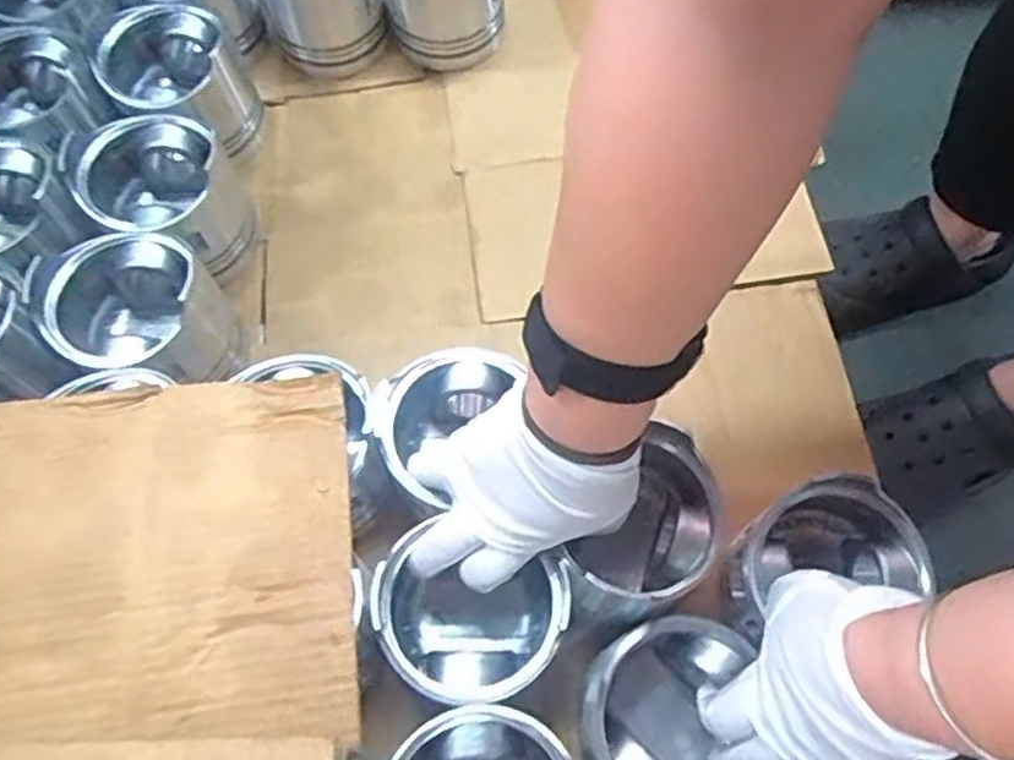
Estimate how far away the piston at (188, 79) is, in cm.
64.6
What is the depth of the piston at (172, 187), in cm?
60.0
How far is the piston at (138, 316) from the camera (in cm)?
55.1
